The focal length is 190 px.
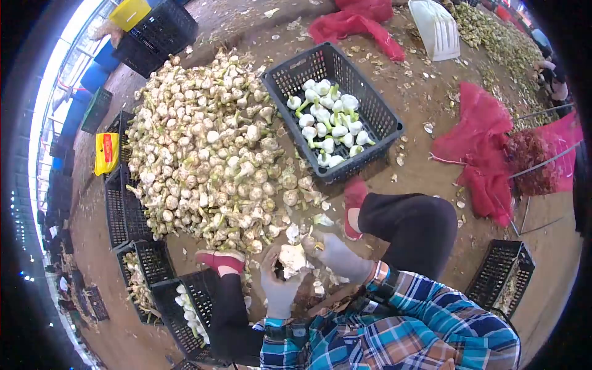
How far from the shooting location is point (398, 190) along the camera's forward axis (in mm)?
686

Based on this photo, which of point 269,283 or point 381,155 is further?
point 381,155

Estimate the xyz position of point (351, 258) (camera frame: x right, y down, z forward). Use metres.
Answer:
(0.101, 0.136, 0.347)

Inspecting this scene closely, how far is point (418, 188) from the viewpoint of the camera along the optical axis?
67.1cm

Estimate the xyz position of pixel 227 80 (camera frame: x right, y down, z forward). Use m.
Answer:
(-0.368, -0.560, 0.802)

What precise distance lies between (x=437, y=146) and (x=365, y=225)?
0.533m

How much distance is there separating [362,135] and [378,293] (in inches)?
20.58

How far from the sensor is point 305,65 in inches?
24.48

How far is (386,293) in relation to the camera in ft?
0.991

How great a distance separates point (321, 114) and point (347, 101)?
4.44 inches

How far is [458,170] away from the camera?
636 mm

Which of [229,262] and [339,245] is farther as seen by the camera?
[229,262]

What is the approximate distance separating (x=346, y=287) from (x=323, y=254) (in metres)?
0.420

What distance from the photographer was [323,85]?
675 mm

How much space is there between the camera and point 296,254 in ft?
1.142

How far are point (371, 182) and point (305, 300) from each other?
549mm

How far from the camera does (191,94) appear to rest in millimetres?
686

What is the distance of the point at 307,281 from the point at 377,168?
531 mm

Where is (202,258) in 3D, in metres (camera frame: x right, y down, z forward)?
(-0.475, 0.333, 0.797)

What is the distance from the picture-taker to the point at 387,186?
695mm
